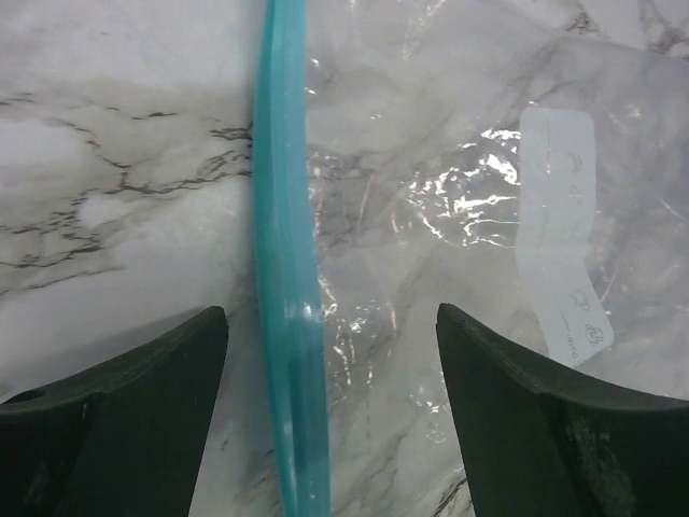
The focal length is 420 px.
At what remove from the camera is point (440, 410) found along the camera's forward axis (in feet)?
0.69

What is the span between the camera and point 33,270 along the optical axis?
0.13 m

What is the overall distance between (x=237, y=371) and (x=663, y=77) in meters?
0.38

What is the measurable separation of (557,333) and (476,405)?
18.2 cm

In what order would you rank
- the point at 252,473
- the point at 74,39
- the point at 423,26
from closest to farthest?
1. the point at 74,39
2. the point at 252,473
3. the point at 423,26

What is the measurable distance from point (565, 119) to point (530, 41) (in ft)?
0.17

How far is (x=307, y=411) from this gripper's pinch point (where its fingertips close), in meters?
0.05

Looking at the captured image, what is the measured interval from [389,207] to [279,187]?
0.181ft

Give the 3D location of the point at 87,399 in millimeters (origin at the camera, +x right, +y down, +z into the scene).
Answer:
(-44, 24, 72)

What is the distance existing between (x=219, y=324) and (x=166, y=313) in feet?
0.07

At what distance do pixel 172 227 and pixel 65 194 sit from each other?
33 mm

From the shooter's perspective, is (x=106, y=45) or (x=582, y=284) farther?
(x=582, y=284)

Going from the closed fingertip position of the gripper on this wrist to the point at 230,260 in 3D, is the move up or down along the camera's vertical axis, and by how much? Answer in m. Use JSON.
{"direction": "up", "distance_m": 0.020}

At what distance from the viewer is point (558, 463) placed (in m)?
0.07

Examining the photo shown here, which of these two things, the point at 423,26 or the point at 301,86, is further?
the point at 423,26

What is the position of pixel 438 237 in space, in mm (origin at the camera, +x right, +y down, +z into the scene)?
(45, -11, 208)

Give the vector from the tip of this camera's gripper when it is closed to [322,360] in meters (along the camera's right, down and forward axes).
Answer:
(-0.004, 0.022, 0.026)

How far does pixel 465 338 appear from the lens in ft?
0.37

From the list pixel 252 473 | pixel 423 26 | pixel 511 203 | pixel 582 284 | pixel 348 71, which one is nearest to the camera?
pixel 252 473

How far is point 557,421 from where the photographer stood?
0.07 metres

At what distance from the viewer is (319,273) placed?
0.575 ft

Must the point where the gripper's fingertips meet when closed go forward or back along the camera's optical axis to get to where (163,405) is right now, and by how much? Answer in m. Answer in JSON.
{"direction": "back", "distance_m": 0.052}

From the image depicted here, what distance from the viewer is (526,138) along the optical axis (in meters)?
0.24

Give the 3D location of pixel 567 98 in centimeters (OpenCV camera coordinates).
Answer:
(13.8, -10.2, 26.3)

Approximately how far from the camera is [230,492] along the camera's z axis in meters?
0.16

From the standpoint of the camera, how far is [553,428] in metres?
0.07
